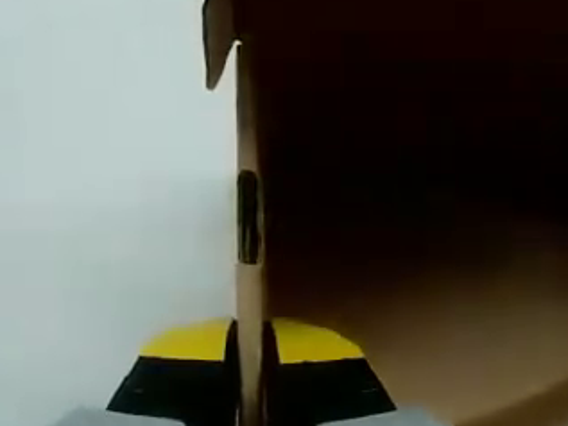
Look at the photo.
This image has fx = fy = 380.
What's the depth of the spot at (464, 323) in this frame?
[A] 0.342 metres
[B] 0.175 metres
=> [B]
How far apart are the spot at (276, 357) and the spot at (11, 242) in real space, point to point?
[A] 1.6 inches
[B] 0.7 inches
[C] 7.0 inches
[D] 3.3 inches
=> [C]
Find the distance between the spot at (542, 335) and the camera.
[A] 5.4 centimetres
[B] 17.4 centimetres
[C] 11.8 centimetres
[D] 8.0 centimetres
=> [B]
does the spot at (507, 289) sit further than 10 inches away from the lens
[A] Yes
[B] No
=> [B]
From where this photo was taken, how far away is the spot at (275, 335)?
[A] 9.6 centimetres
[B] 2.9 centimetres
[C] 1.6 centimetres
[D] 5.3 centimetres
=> [A]
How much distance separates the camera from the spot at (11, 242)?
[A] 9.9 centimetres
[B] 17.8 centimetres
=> [B]
